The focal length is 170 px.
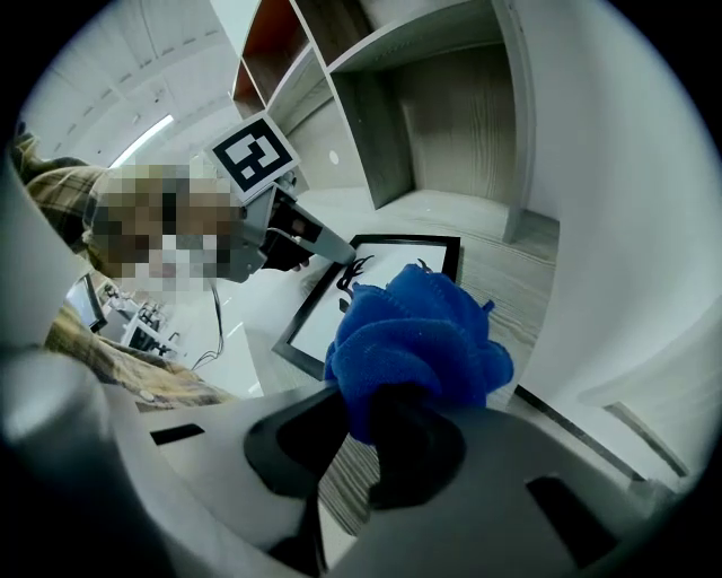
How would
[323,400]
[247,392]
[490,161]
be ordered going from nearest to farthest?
[323,400]
[247,392]
[490,161]

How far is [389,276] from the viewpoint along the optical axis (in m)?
0.191

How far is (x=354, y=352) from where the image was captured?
9.1 centimetres

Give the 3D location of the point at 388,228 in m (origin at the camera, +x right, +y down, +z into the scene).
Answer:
(0.047, -0.106, 0.276)

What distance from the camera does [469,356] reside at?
0.083 m

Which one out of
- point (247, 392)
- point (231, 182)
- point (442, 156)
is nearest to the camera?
point (231, 182)

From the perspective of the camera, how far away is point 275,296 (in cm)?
25.0

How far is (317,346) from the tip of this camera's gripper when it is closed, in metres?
0.067

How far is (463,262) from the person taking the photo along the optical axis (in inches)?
7.13

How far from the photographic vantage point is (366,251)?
0.235 meters

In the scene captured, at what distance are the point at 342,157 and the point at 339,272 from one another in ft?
1.595

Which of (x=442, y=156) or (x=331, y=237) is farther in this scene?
(x=442, y=156)

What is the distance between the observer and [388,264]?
0.203 m

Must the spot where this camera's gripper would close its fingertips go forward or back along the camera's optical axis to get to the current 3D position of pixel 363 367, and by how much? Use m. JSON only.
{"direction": "back", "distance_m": 0.020}

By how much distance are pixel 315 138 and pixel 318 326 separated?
0.661 metres

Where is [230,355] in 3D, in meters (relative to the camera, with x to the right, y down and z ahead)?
(-0.212, 0.104, 0.227)

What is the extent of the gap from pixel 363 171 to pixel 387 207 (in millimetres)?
89

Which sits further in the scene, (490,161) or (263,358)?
(490,161)

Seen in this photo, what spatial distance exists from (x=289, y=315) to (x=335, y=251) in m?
0.103

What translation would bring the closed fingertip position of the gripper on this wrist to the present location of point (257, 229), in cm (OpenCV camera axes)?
(-8.7, -10.9, 3.0)

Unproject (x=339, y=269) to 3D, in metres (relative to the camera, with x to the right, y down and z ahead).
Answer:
(-0.030, -0.029, 0.226)

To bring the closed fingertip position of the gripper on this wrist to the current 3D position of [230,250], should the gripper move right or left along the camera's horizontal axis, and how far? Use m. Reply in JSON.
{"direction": "left", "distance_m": 0.123}

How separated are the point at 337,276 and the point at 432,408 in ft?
0.596

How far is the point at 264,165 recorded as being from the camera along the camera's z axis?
0.115 metres

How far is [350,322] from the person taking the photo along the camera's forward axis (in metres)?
0.103

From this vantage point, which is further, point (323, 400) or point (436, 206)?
point (436, 206)

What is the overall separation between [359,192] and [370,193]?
183 millimetres
